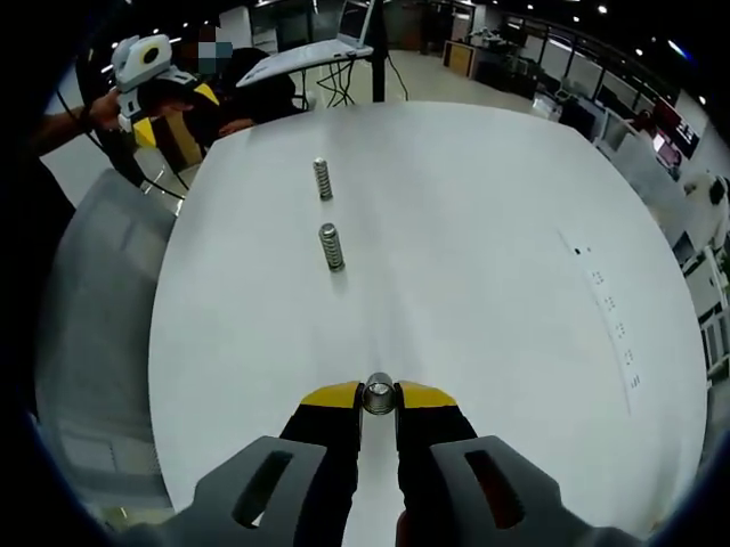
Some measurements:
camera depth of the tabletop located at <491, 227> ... 26.7 centimeters
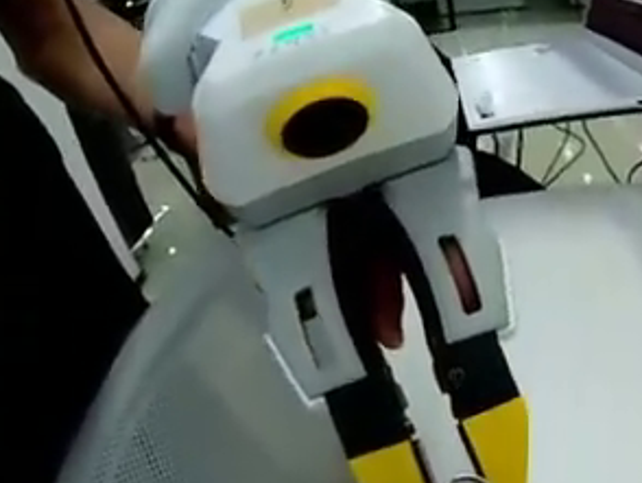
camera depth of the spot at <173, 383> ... 28.0 centimeters
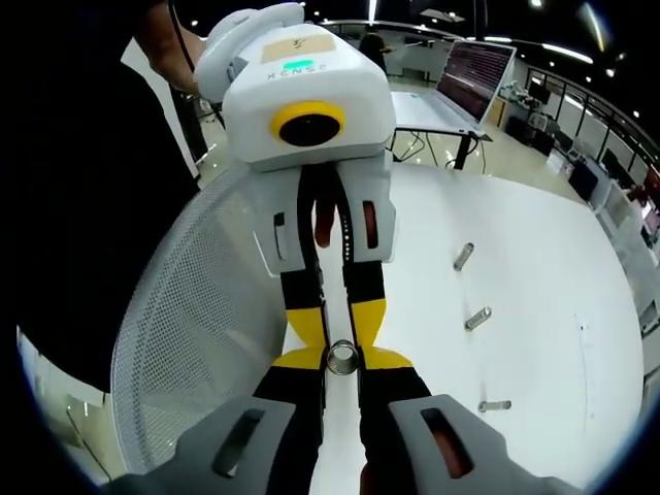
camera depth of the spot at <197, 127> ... 184.9 centimeters
